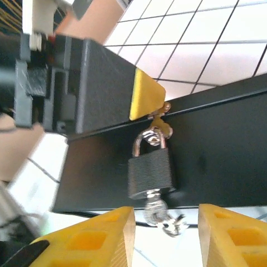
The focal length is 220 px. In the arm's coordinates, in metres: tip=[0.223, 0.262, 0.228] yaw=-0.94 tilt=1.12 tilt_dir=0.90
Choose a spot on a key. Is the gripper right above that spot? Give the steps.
Key: pixel (156, 209)
Spot straight below the gripper: (203, 232)
Error right in the picture ≈ -0.025 m
Error up in the picture ≈ 0.015 m
Picture right, in the arm's axes = (cos(yaw), sin(yaw)) = (cos(-0.94), sin(-0.94)) = (0.590, -0.808)
Picture up, in the arm's axes = (-sin(yaw), cos(yaw)) = (0.808, 0.590)
Move = error right × picture right + error up × picture up = -0.025 × (0.590, -0.808) + 0.015 × (0.808, 0.590) = (-0.003, 0.029) m
Goal = tip + move = (0.223, 0.262) + (-0.003, 0.029) = (0.220, 0.291) m
Length of the move = √((-0.003)² + 0.029²) = 0.029 m
Lined up (within 0.02 m)? 0.029 ≥ 0.02, so no
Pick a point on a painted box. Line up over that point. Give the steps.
Painted box: pixel (249, 128)
Spot straight below the gripper: (203, 232)
Error right in the picture ≈ 0.039 m
Error up in the picture ≈ 0.055 m
Picture right, in the arm's axes = (cos(yaw), sin(yaw)) = (cos(-0.94), sin(-0.94)) = (0.590, -0.808)
Picture up, in the arm's axes = (-sin(yaw), cos(yaw)) = (0.808, 0.590)
Move = error right × picture right + error up × picture up = 0.039 × (0.590, -0.808) + 0.055 × (0.808, 0.590) = (0.067, 0.001) m
Goal = tip + move = (0.223, 0.262) + (0.067, 0.001) = (0.290, 0.263) m
Length of the move = √(0.067² + 0.001²) = 0.067 m
Lined up before the move (within 0.02 m)? 0.067 ≥ 0.02, so no
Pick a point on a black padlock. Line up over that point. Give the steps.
Black padlock: pixel (150, 173)
Spot straight below the gripper: (203, 232)
Error right in the picture ≈ -0.027 m
Error up in the picture ≈ 0.037 m
Picture right, in the arm's axes = (cos(yaw), sin(yaw)) = (cos(-0.94), sin(-0.94)) = (0.590, -0.808)
Picture up, in the arm's axes = (-sin(yaw), cos(yaw)) = (0.808, 0.590)
Move = error right × picture right + error up × picture up = -0.027 × (0.590, -0.808) + 0.037 × (0.808, 0.590) = (0.014, 0.044) m
Goal = tip + move = (0.223, 0.262) + (0.014, 0.044) = (0.237, 0.306) m
Length of the move = √(0.014² + 0.044²) = 0.046 m
Lined up before the move (within 0.02 m)? 0.046 ≥ 0.02, so no
